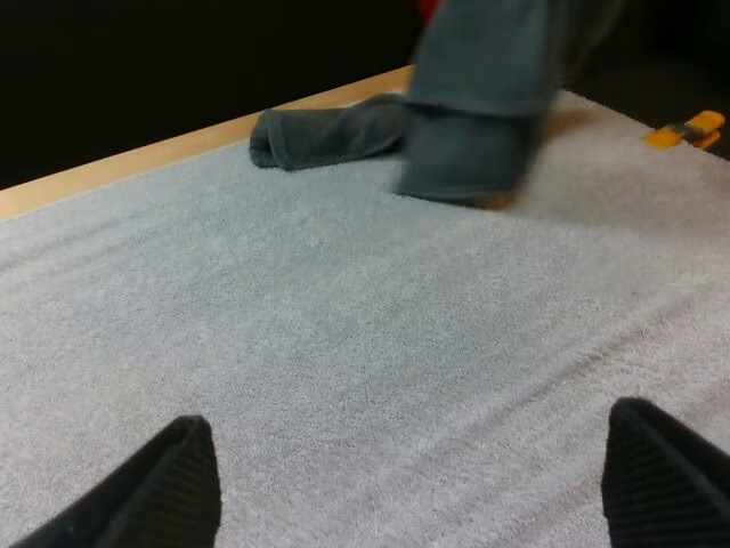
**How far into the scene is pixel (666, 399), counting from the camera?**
464 millimeters

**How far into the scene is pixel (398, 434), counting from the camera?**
443 millimeters

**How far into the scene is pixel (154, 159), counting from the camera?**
714 millimeters

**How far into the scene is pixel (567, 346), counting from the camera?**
502 millimeters

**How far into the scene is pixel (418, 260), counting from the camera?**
582 millimeters

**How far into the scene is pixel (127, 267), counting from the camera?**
576 millimeters

